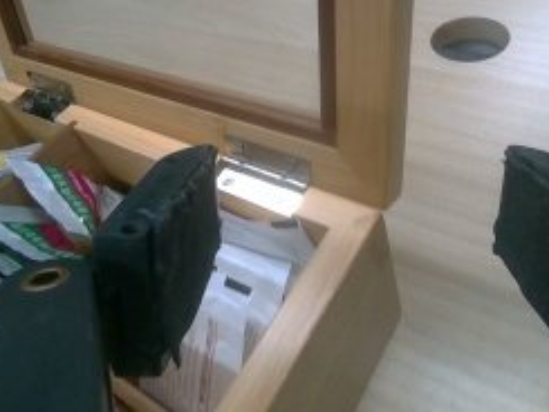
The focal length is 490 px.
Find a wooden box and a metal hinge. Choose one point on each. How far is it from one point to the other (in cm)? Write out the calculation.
Wooden box: pixel (142, 113), depth ≈ 20.3 cm
Metal hinge: pixel (50, 95), depth ≈ 23.9 cm
Gap in the image plane ≈ 5.9 cm
Depth gap = 23.9 − 20.3 = 3.6 cm
Total distance = √(gap in the image plane² + depth gap²) = √(5.9² + 3.6²) = 6.9 cm
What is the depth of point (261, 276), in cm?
16.2
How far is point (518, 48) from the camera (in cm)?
30.3
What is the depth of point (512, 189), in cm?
9.1
